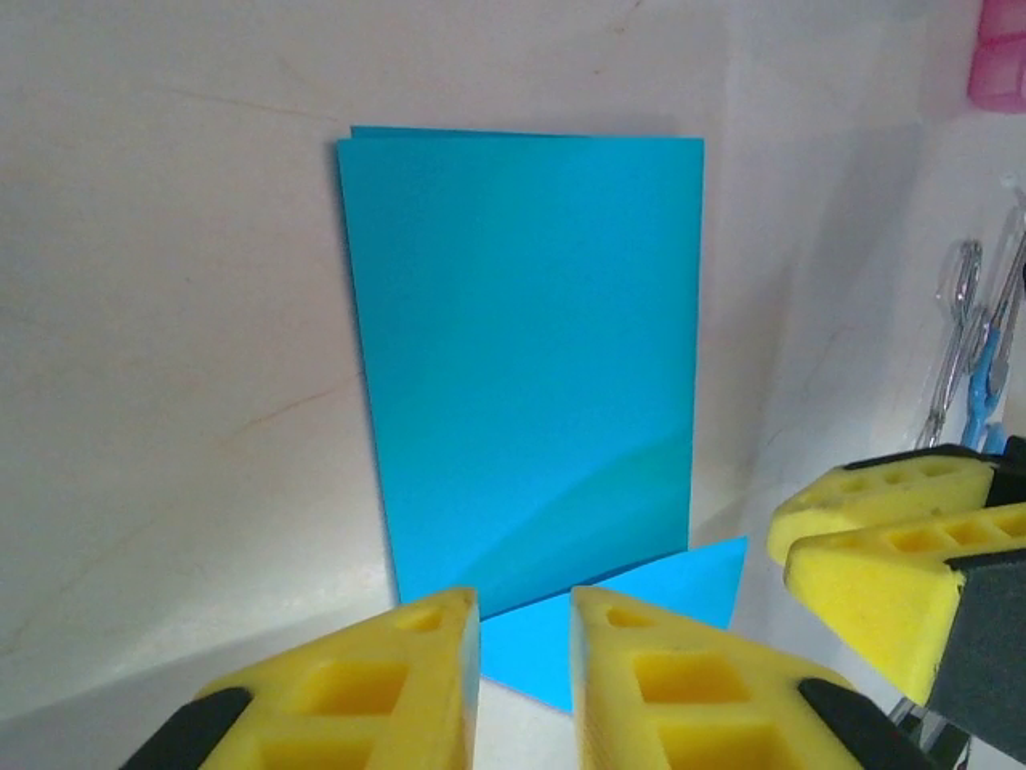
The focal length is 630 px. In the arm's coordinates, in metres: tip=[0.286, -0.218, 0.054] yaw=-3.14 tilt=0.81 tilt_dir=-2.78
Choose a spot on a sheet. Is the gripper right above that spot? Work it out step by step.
Sheet: at (529, 355)
Where the gripper would land: (382, 541)
Error right in the picture: about 0.038 m
Error up in the picture: about 0.032 m
Picture right, in the arm's axes = (cos(yaw), sin(yaw)) = (cos(-3.14), sin(-3.14)) = (-1.000, -0.002)
Picture up, in the arm's axes = (-sin(yaw), cos(yaw)) = (0.002, -1.000)
Move = error right * picture right + error up * picture up = 0.038 * (-1.000, -0.002) + 0.032 * (0.002, -1.000) = (-0.038, -0.032) m
New position = tip + move = (0.286, -0.218) + (-0.038, -0.032) = (0.248, -0.250) m
Length of the move = sqrt((-0.038)^2 + (-0.032)^2) = 0.050 m
Lined up (within 0.02 m)? 0.050 >= 0.02, so no
